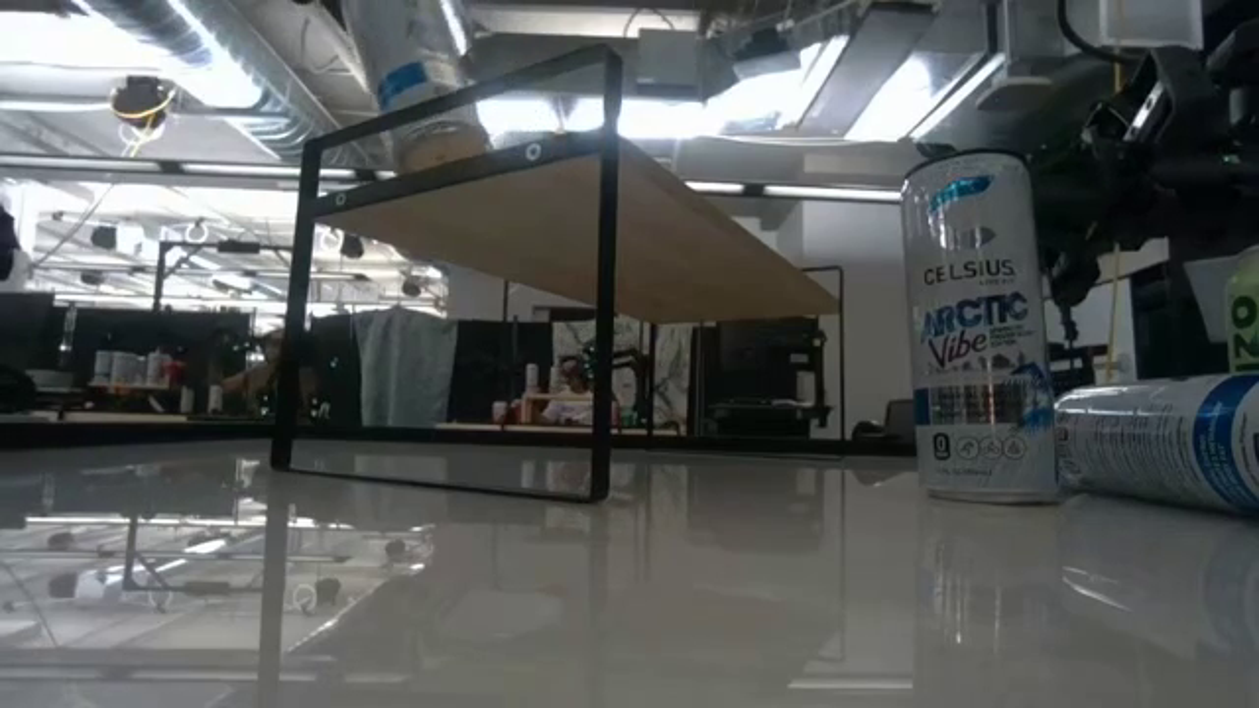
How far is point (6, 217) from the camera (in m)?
0.411
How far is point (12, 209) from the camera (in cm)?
41.5
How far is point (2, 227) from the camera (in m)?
0.407
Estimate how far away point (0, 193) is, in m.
0.405
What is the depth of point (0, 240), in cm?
40.2
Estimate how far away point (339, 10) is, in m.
0.417
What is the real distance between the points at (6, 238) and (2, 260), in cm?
1.5
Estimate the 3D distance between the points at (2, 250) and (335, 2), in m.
0.265
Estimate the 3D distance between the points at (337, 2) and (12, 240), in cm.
25.8
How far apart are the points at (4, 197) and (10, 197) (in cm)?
0.4
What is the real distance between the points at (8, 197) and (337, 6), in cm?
24.3
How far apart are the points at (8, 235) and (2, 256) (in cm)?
1.4
